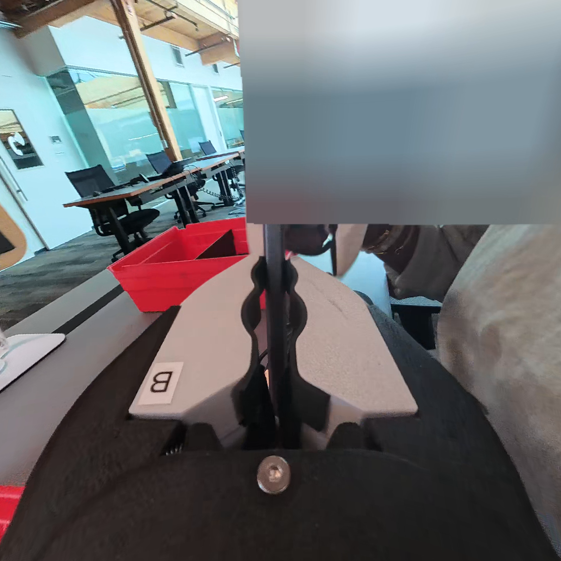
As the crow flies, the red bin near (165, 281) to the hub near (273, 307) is 38.7 cm.
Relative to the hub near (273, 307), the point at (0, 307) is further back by 256.0 cm.
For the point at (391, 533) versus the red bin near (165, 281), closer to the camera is the point at (391, 533).
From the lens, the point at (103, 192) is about 258.9 cm away.
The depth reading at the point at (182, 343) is 8.0 cm.
